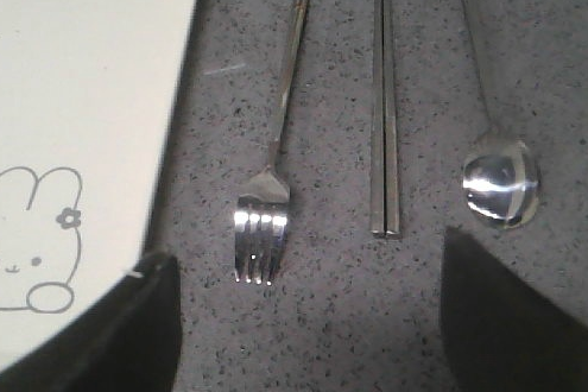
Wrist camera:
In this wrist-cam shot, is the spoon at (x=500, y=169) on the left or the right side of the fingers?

The spoon at (x=500, y=169)? right.

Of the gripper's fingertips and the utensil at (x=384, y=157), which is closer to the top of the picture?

The utensil at (x=384, y=157) is closer to the top edge than the gripper's fingertips.

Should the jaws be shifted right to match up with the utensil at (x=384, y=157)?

Yes.

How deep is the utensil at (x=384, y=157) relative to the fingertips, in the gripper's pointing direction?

It's 17.5 cm.

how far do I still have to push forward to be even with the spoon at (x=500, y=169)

Approx. 16.9 cm.

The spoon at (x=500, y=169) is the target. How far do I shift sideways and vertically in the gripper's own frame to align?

Aligning the claw with the spoon at (x=500, y=169) in the gripper frame takes 9.4 cm to the right and 4.9 cm down.

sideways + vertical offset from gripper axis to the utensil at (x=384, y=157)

It's 3.7 cm to the right and 4.5 cm down in the gripper's frame.

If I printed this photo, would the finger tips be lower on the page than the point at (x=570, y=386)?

No.

